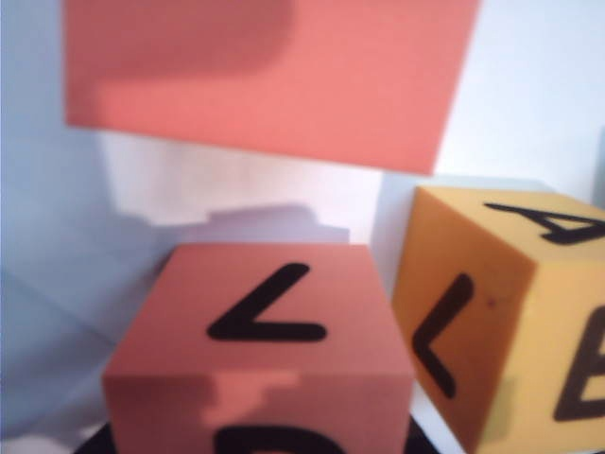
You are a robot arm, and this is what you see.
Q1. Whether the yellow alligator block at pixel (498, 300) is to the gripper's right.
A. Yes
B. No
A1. A. Yes

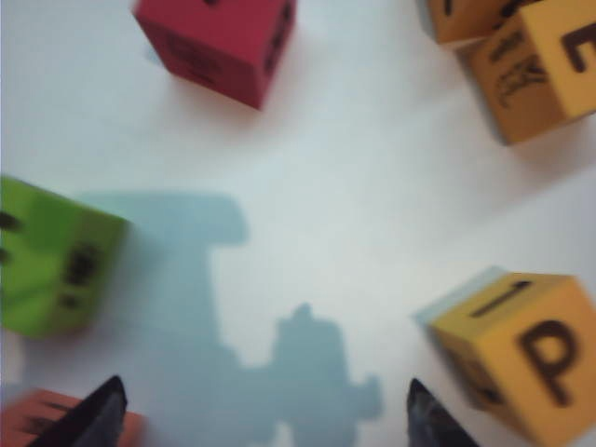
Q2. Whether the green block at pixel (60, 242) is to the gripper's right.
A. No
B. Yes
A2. A. No

